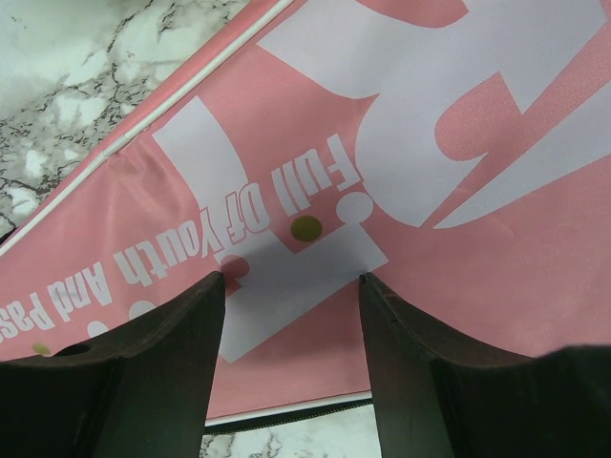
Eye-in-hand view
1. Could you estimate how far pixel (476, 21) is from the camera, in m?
It's about 0.12 m away.
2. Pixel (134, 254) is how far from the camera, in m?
It's 0.16 m away.
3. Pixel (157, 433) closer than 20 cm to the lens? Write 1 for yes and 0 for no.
1
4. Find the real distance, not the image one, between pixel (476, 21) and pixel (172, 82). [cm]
Close to 11 cm.
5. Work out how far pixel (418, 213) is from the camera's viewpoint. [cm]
I'd say 14 cm.
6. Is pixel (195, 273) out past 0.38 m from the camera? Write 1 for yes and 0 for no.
0
